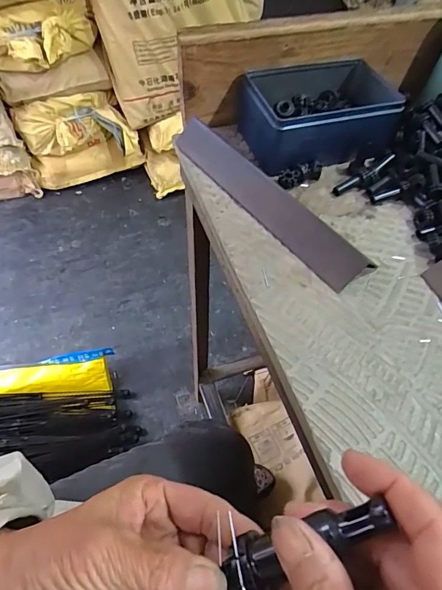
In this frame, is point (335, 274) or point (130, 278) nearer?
point (335, 274)

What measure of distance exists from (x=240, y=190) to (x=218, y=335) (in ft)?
2.879

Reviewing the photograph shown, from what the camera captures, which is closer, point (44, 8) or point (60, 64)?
point (44, 8)

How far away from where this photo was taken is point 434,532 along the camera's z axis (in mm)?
132

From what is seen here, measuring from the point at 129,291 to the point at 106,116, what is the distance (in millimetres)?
650

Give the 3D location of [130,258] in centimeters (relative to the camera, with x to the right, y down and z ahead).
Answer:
(-31.3, -12.5, 139.2)

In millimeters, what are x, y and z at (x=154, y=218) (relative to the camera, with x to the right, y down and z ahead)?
(-254, -291, 1526)

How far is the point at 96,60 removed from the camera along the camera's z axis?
1.365 meters

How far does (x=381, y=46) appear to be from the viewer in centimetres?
45.1

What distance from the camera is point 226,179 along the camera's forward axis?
0.400m

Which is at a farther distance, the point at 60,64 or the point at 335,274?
the point at 60,64

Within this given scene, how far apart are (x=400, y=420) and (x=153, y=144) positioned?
1.380 metres

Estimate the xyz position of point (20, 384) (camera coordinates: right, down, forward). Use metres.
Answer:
(-0.534, 0.239, 1.069)

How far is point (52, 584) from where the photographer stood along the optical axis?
0.167 m

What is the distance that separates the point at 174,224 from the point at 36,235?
504 millimetres

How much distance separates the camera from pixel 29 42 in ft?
3.801

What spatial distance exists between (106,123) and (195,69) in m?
1.202

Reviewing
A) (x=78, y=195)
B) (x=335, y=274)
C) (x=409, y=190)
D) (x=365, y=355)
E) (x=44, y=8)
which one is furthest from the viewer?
(x=78, y=195)

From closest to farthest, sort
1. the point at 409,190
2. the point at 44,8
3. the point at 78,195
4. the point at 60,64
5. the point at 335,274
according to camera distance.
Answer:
the point at 335,274 → the point at 409,190 → the point at 44,8 → the point at 60,64 → the point at 78,195

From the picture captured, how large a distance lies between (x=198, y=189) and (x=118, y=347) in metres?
0.880

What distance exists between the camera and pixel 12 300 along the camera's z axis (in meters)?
1.293

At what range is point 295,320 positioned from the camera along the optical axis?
0.314 meters

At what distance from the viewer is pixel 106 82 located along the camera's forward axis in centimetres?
136.2
